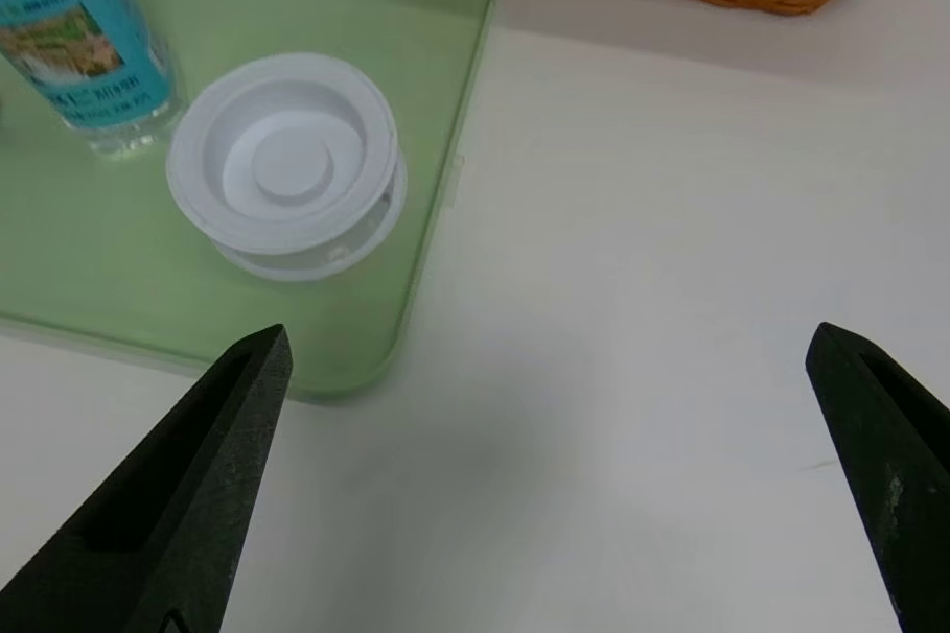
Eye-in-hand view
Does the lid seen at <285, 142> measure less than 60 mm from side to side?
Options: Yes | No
No

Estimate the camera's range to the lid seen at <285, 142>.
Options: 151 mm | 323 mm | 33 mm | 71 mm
323 mm

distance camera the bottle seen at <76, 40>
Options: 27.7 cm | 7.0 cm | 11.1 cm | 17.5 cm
27.7 cm

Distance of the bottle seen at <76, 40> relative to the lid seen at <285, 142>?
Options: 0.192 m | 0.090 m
0.090 m

